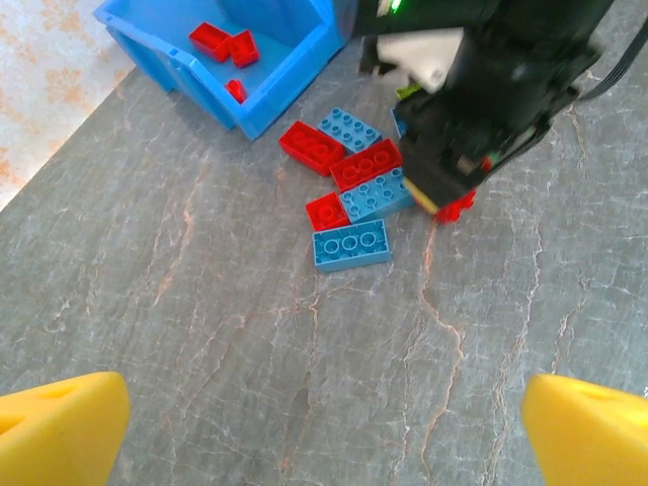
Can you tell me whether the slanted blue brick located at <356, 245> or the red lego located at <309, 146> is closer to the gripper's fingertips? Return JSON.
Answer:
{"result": "slanted blue brick"}
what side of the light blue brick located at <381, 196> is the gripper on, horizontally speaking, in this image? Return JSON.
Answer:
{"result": "left"}
